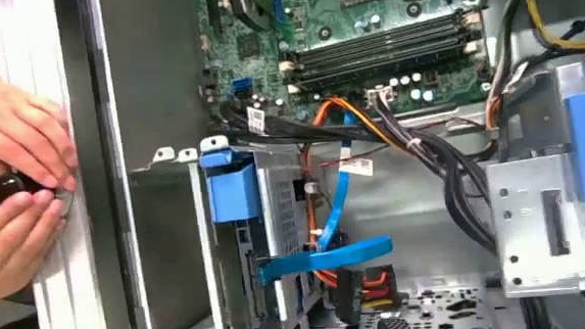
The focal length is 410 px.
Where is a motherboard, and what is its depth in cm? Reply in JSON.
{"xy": [312, 16], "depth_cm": 35.4}
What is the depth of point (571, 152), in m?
0.172
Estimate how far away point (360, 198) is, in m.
0.367
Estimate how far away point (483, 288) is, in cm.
31.9
